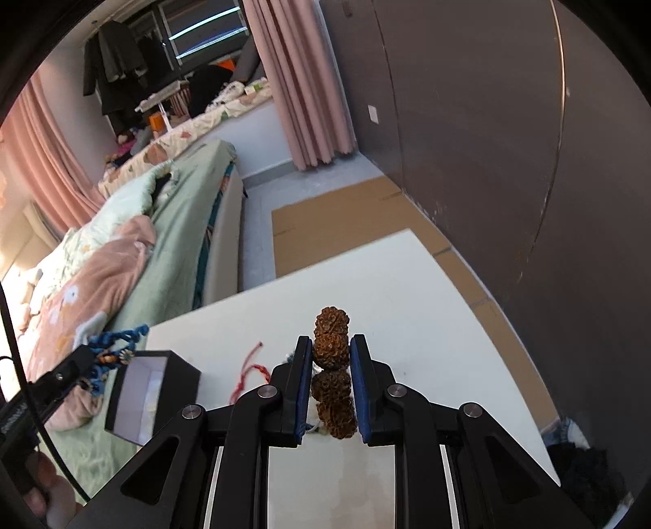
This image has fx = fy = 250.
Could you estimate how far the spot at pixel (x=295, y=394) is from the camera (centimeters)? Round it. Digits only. 8
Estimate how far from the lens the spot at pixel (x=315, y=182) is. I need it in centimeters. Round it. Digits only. 146
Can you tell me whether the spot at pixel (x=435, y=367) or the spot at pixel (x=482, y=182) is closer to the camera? spot at pixel (x=435, y=367)
